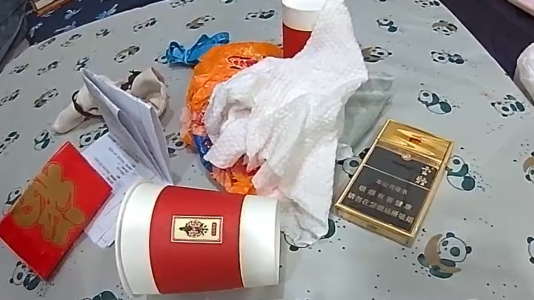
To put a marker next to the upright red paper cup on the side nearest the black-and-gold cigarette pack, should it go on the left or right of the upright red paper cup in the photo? right
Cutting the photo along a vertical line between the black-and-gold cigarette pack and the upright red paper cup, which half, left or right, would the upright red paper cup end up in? left
